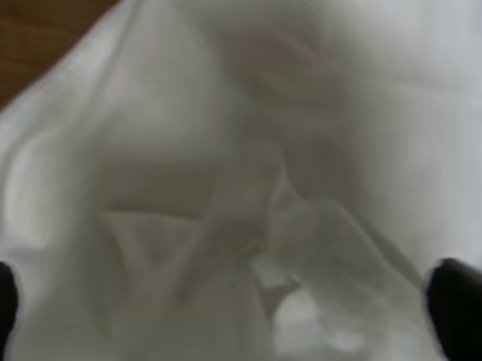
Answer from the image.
(1) How far do the fingertips need to slide left or right to match up with the white garment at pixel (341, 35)?
1: 56 mm to the right 2: 56 mm to the left
Solution: 1
(2) How far forward along the approach axis does the white garment sit relative to the gripper's fingertips?
1: 76 mm 2: 41 mm 3: 142 mm
Solution: 3
(3) Need the vertical delta between the gripper's pointing axis and the white garment in tool coordinates. (in millimeters)
Solution: 18 mm up
